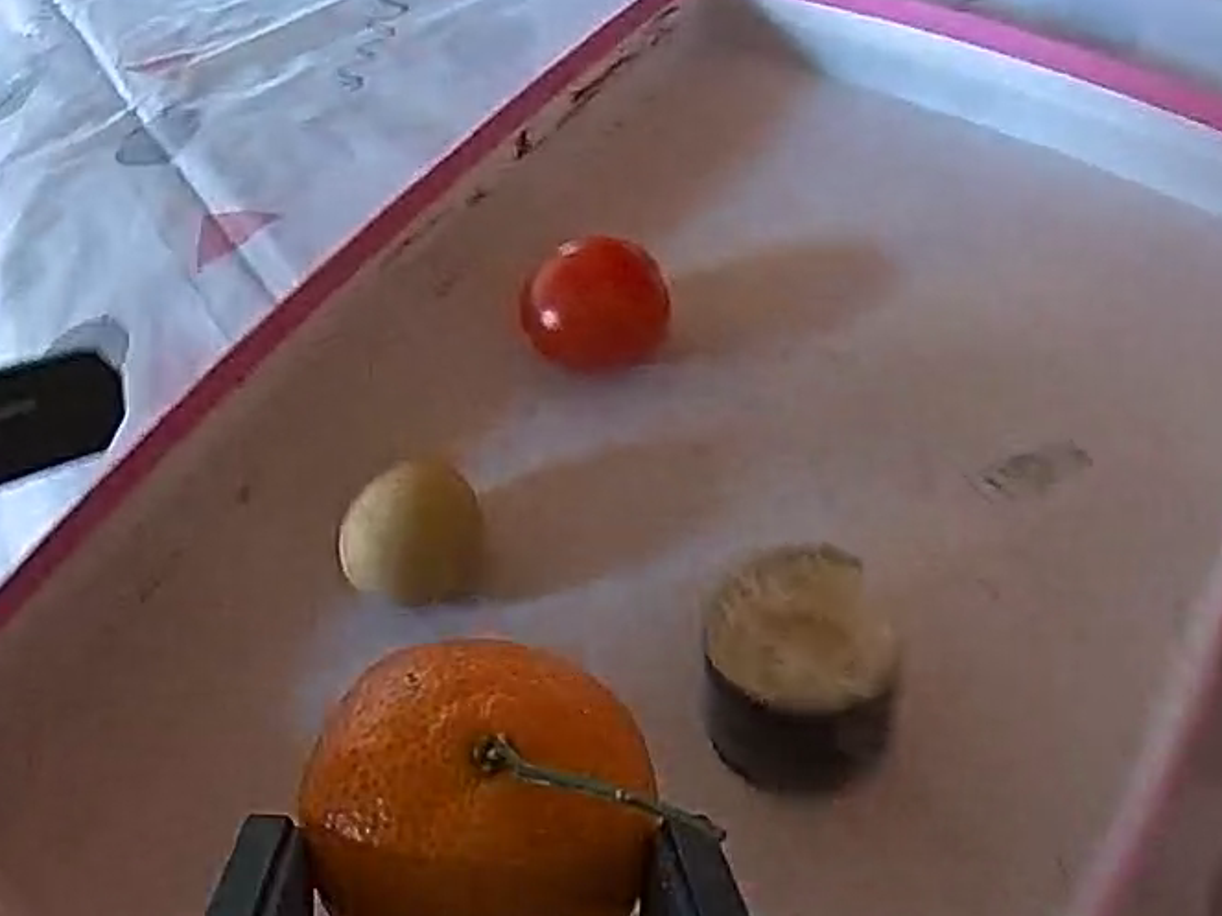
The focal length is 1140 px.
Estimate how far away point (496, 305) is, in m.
0.262
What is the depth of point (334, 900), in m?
0.117
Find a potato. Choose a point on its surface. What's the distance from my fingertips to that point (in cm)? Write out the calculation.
Where the fingertips would meet: pixel (482, 855), depth ≈ 12.9 cm
Potato: pixel (410, 542), depth ≈ 20.3 cm
Ahead = object depth - fingertip depth = 20.3 - 12.9 = 7.4 cm
Right of the fingertips ≈ -1.2 cm
Down from the fingertips ≈ -3.7 cm
Straight-line distance = √(ahead² + right² + down²) = √(7.4² + (-1.2)² + (-3.7)²) = 8.4 cm
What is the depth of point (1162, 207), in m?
0.239
